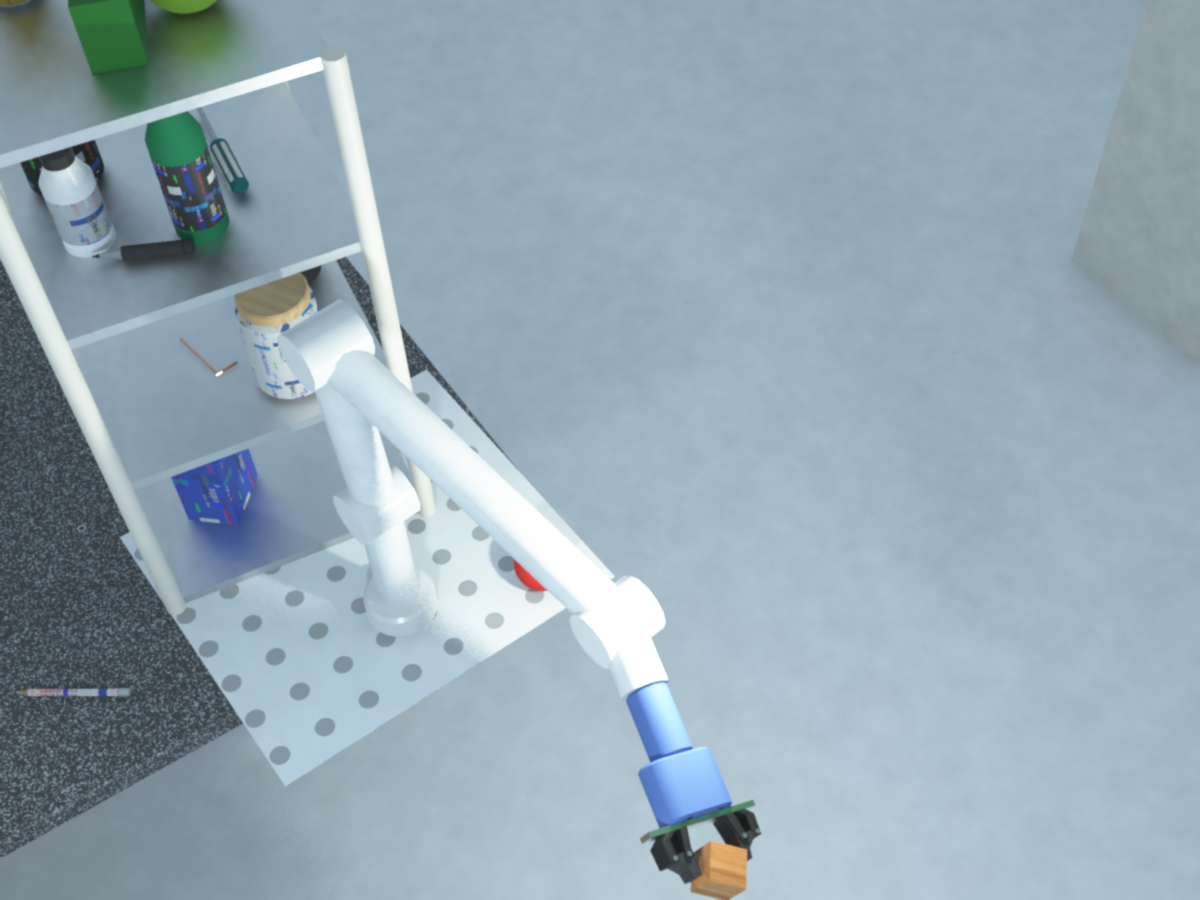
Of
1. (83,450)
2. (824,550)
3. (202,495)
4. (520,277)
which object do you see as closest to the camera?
(202,495)

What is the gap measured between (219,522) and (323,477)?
0.433 feet

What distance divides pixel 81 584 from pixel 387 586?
0.385 meters

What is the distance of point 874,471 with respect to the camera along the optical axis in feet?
8.596

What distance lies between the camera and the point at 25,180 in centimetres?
151.9

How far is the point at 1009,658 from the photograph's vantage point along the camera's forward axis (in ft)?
7.809

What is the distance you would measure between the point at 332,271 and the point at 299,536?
0.310 metres

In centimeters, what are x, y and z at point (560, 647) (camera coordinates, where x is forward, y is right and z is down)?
(242.0, -6.3, 31.6)

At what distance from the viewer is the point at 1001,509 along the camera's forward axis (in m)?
2.561

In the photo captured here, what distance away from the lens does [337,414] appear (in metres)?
1.426

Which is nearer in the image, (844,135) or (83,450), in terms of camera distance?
(83,450)

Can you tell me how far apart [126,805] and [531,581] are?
3.121 feet

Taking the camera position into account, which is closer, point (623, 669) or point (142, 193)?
point (623, 669)

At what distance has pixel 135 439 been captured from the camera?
5.187 feet

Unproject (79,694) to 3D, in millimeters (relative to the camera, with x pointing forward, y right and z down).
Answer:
(1645, -567, 266)

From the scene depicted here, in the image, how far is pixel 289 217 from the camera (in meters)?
1.472

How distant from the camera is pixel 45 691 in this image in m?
1.646
